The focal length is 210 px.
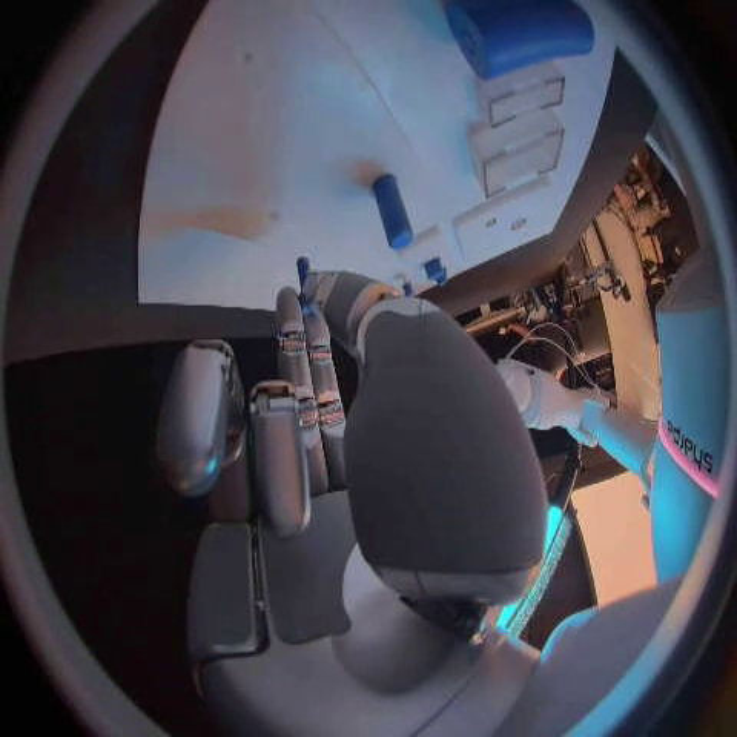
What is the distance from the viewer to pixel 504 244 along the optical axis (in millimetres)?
243

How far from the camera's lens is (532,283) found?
1.646 ft

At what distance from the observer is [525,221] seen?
0.614ft

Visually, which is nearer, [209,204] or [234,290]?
[209,204]

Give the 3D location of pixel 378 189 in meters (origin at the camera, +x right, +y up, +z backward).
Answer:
(0.010, 0.091, -0.112)

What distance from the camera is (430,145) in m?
0.10

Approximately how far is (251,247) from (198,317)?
0.451 feet

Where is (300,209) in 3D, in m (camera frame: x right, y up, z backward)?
(-0.043, 0.088, -0.123)

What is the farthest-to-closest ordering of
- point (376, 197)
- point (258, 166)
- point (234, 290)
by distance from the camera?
point (234, 290), point (376, 197), point (258, 166)

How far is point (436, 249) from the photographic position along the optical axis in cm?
22.3

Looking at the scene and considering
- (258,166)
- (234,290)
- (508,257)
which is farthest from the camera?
(508,257)

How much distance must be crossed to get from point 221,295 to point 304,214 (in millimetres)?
119

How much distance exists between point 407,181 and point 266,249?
11.8cm

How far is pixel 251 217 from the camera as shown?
11.1cm

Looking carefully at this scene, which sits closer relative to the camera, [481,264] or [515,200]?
[515,200]

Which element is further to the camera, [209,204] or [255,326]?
[255,326]

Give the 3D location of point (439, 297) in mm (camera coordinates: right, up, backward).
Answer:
(174, 128, -437)

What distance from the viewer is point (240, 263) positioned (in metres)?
0.15

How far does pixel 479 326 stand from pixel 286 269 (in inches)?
68.55

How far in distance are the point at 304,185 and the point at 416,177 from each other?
0.08m

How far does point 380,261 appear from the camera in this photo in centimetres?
22.3

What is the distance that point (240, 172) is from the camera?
0.08 m
